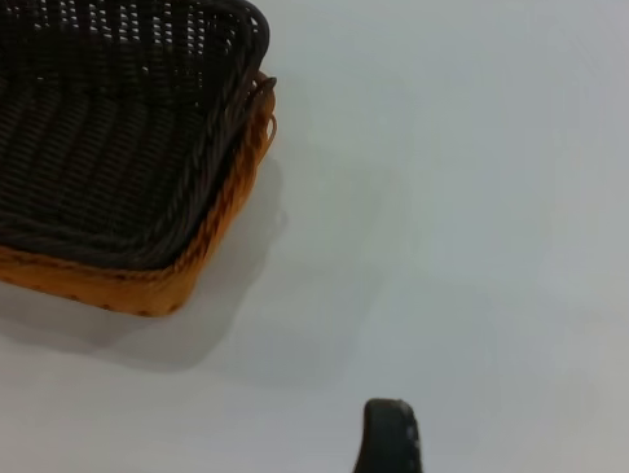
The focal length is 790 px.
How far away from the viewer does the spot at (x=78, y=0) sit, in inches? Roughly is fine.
Close to 21 inches.
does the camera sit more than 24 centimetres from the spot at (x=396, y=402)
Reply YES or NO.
YES.
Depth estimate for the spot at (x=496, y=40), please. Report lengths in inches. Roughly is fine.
About 26 inches from the camera.
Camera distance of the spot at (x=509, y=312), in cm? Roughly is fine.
Estimated at 52 centimetres.
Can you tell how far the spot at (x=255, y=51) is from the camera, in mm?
Approximately 504 millimetres.
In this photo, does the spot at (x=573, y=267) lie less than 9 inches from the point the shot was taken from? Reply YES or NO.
NO.
